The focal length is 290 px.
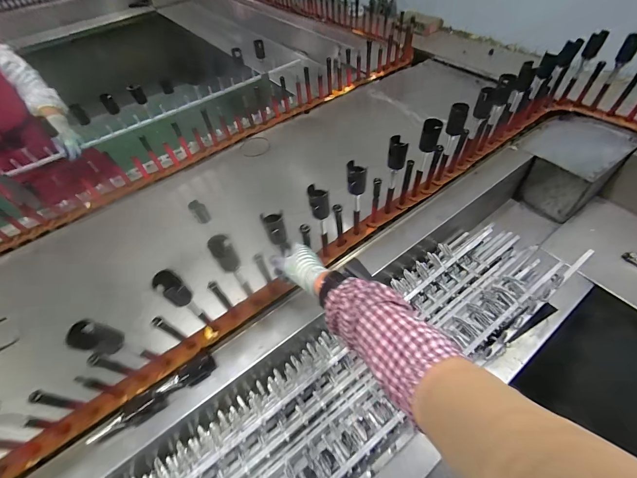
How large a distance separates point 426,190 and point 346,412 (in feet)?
1.989

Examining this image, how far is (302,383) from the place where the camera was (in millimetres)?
624

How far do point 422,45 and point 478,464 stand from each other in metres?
1.695

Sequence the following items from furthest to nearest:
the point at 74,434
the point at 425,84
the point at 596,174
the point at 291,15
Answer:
the point at 291,15 > the point at 425,84 > the point at 596,174 > the point at 74,434

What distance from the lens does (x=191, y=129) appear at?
0.998m

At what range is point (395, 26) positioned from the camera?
55.85 inches

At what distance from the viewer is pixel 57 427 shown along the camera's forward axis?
0.535 m

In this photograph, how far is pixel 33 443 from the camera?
524mm

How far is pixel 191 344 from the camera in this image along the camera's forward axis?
623 mm

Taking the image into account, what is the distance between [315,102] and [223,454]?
1.148 m

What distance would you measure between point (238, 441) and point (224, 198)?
2.391 ft

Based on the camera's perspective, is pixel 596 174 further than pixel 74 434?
Yes

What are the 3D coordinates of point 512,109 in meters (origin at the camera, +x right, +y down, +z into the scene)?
(0.579, -0.385, 0.878)

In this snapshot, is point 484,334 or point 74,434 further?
point 484,334

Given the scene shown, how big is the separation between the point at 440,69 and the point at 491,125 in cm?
65.1

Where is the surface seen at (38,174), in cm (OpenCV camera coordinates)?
(-107.9, -24.7, 113.6)

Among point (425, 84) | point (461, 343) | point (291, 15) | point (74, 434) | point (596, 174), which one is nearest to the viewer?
point (74, 434)

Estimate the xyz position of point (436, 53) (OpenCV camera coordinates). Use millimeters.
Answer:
(549, -864, 1373)

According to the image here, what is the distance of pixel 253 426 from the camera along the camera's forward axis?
1.910 ft

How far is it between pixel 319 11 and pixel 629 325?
2037mm

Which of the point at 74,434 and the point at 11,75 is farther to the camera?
the point at 11,75

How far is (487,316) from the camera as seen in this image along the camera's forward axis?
0.725 metres

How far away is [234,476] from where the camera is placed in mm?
556
